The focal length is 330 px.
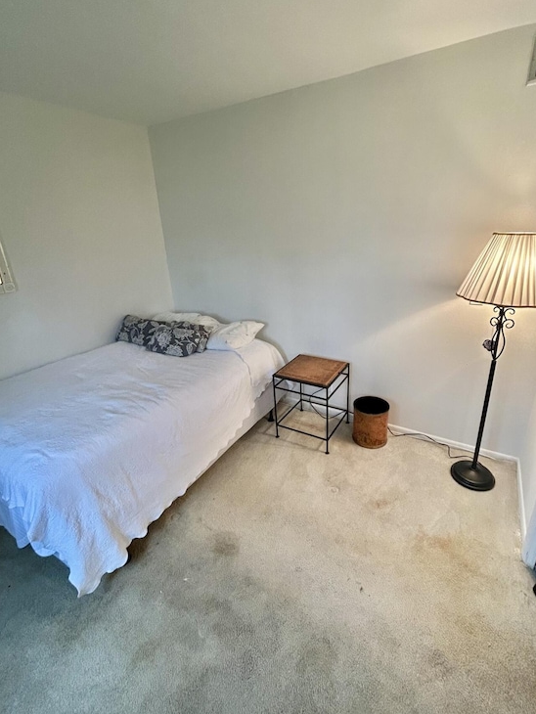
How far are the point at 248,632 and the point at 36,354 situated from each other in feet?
7.26

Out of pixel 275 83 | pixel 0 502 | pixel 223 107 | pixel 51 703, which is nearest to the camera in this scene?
pixel 51 703

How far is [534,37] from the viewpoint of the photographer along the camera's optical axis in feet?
4.67

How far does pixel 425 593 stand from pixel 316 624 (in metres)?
0.49

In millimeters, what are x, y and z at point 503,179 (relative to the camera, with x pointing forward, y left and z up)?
(1652, -1259, 951)

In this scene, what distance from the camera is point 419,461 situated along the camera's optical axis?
2.15 metres

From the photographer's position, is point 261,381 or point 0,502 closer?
point 0,502

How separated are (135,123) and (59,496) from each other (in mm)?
2831

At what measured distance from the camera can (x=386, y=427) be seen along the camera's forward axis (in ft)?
7.64

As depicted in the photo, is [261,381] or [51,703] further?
[261,381]

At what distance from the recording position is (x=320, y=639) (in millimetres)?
1305

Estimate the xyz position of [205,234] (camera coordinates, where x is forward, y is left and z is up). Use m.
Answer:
(2.81, 0.53, 1.07)

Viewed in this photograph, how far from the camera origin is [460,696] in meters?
1.12

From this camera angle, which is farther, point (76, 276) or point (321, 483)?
point (76, 276)

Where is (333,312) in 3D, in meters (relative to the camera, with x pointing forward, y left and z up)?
(2.43, -0.50, 0.34)

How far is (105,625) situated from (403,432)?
79.6 inches

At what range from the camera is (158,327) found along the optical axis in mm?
2661

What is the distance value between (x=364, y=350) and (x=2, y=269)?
98.0 inches

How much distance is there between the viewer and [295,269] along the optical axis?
2.47 m

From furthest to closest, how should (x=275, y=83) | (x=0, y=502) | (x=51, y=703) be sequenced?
(x=275, y=83), (x=0, y=502), (x=51, y=703)

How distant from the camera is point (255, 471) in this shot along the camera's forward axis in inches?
85.9

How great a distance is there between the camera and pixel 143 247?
2.95 m

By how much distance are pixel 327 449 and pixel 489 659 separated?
1247mm
